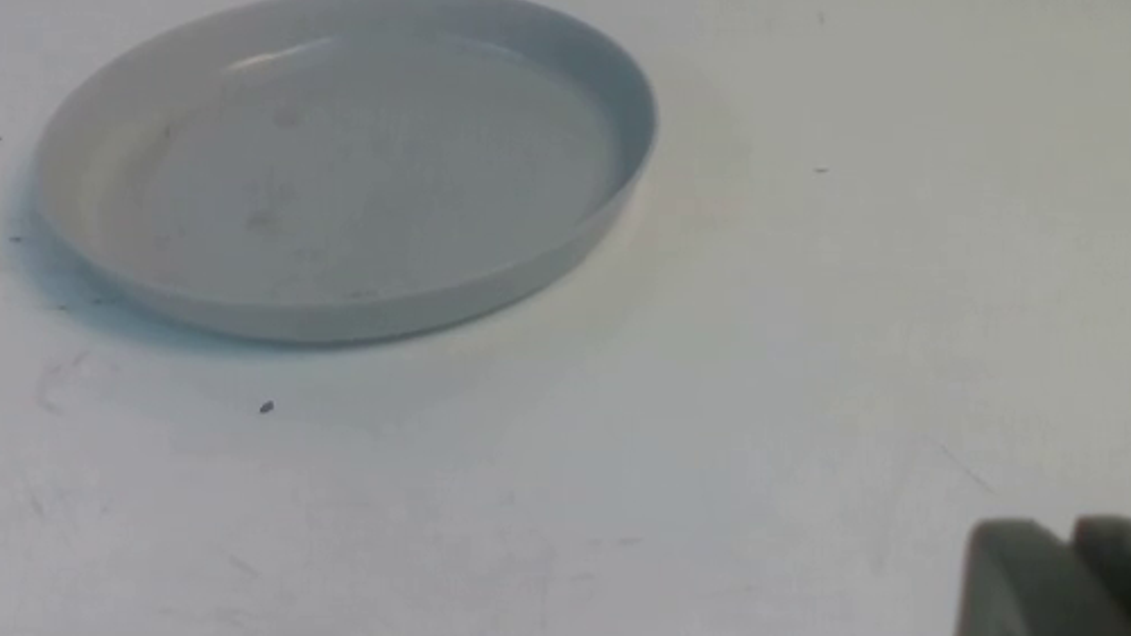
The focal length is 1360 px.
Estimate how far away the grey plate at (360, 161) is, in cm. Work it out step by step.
Physical span ≈ 17.9 cm
Opposite edges: (39, 165), (641, 165)
Apparent span = 641 − 39 = 602 px
Distance = focal length × physical span / apparent span = 1360 × 17.9 / 602 = 40.4 cm
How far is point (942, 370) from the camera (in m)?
0.348
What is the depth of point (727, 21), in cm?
49.4
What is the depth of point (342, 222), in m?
0.400
